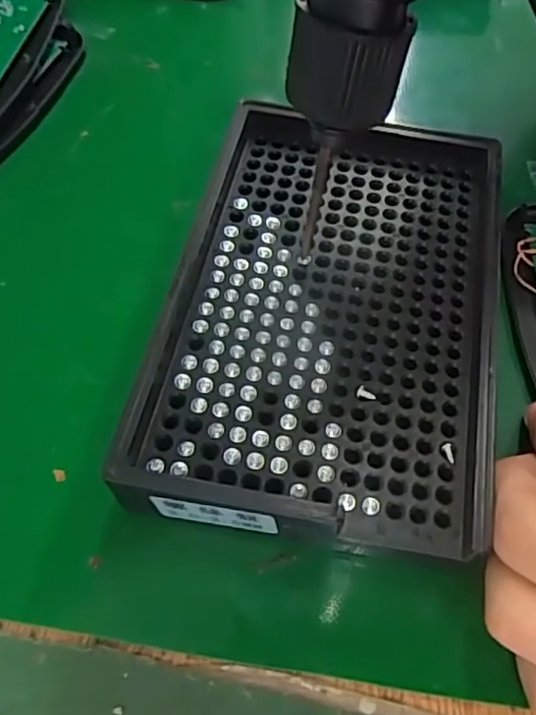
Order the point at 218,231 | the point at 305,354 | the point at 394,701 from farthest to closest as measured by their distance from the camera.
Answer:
the point at 218,231 > the point at 305,354 > the point at 394,701

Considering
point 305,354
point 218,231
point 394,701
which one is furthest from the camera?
point 218,231

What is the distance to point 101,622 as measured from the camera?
6.13 inches

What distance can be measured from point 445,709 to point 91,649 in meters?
0.083

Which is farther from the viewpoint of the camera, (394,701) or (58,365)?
(58,365)

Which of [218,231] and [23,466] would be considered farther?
[218,231]

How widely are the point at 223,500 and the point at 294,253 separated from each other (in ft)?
0.256

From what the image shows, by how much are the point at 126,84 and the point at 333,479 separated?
0.186 m

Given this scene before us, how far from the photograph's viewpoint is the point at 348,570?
16.1 centimetres

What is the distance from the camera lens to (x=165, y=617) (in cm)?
15.6

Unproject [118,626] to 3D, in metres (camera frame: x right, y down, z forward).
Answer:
(-0.035, 0.063, 0.155)

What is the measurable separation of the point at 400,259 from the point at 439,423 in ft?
0.181

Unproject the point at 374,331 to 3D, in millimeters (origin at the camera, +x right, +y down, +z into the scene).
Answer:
(31, -8, 178)

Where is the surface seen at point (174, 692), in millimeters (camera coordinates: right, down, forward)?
(-21, 75, 147)

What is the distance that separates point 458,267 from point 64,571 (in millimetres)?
138

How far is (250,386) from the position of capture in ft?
0.556

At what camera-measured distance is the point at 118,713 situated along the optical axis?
145 mm

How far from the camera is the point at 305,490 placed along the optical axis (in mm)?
155

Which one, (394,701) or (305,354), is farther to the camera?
(305,354)

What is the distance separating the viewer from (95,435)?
17.8 cm

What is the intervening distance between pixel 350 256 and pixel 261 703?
121 mm

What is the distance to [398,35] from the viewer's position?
128 millimetres

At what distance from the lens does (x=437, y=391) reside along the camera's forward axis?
0.551 ft
